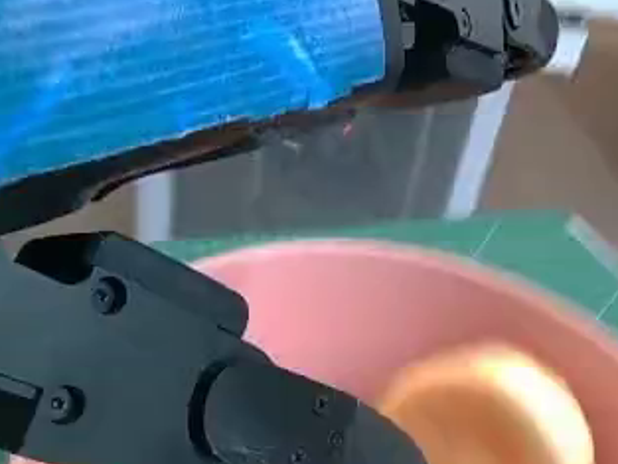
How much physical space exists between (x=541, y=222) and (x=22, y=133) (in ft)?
1.673

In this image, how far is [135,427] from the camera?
0.295 ft

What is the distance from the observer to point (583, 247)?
0.514 m

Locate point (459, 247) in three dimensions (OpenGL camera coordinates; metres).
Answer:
(0.095, -0.010, -0.485)

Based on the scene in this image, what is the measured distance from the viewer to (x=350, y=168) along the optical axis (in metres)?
1.243

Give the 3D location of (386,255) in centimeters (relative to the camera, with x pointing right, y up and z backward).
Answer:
(2.8, -0.9, -28.1)

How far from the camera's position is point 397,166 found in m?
1.229

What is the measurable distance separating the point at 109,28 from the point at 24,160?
0.012 metres

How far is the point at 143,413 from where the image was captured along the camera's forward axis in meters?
0.091

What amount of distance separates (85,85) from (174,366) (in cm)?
4.3

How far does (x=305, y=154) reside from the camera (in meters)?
1.240

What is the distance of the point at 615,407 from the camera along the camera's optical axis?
0.253 meters

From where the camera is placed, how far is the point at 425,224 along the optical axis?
19.86 inches

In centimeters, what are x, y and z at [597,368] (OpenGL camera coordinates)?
(10.1, -4.7, -25.9)

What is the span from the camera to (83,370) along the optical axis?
8.5 centimetres
